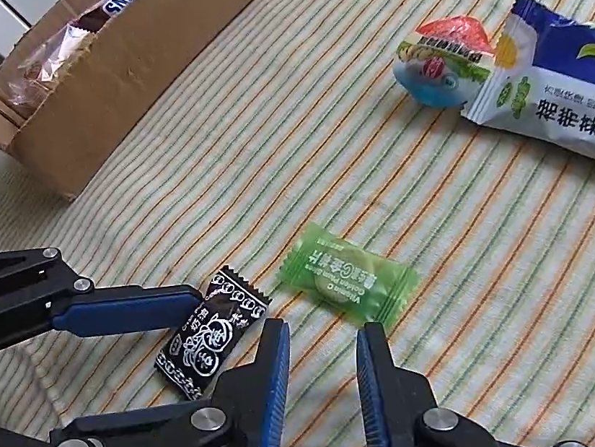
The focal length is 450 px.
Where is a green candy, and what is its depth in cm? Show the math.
Position in the image: (347, 281)
Edge pixels: (332, 308), (361, 249)
Size in pixels = sqrt((361 - 332)^2 + (308 - 249)^2) = 66 px
Real size: about 2.3 cm
Depth = focal length * real size / size in pixels = 450 * 2.3 / 66 = 15.7 cm
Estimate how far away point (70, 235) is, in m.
0.232
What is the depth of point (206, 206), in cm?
19.8
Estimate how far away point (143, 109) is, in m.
0.250
